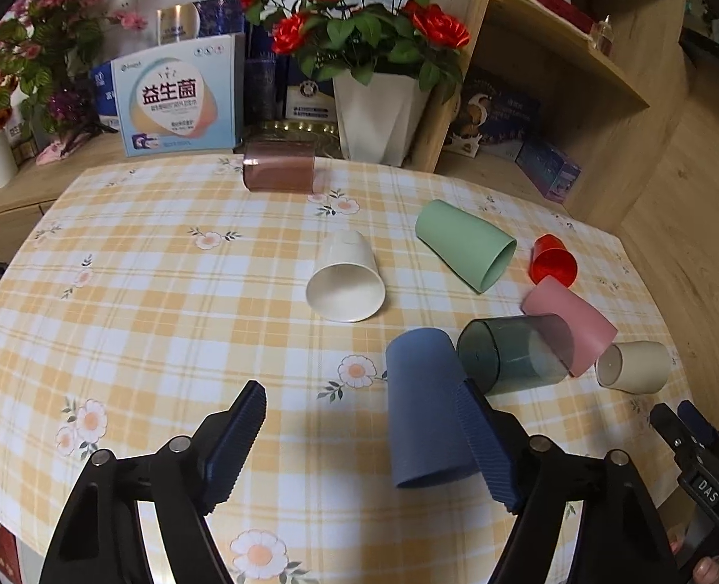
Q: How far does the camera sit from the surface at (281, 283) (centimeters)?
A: 28.5 centimeters
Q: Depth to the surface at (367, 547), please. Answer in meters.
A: 0.152 meters
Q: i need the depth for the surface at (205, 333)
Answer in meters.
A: 0.237 meters
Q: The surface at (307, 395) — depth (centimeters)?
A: 22.0 centimeters
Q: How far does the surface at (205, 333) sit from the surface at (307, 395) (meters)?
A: 0.104 meters
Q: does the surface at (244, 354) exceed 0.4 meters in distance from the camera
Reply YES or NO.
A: NO
